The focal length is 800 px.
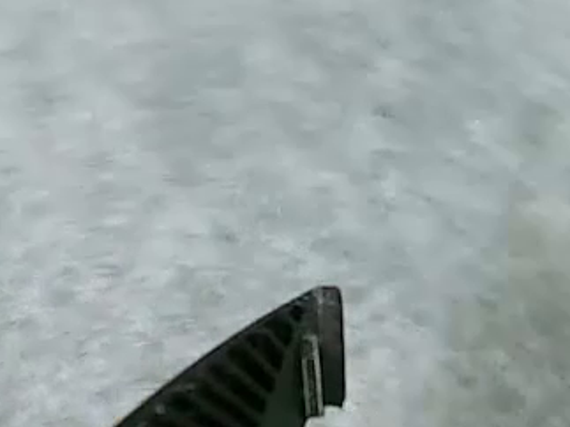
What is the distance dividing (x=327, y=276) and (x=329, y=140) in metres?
0.03

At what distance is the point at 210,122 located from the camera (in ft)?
0.61

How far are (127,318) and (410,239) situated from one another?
0.07 metres

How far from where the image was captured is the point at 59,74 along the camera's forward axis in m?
0.19

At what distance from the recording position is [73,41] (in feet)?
0.60

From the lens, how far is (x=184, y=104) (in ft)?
0.60

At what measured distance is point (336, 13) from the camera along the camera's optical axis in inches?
6.90

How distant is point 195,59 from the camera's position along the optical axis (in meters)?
0.18

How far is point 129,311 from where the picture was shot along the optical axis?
0.20m

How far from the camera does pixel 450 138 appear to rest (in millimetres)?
178

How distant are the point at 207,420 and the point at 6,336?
0.12 metres

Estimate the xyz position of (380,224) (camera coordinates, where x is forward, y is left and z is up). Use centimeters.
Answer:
(18.5, -2.2, -0.3)

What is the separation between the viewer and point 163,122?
18.6 cm

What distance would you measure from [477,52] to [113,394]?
0.12 m

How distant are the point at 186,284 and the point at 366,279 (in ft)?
0.14

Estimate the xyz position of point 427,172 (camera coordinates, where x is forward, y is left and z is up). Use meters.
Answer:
(0.181, -0.033, 0.009)

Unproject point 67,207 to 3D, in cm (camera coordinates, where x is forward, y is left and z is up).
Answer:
(19.4, 5.0, 0.2)

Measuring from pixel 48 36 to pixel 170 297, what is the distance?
0.215 feet
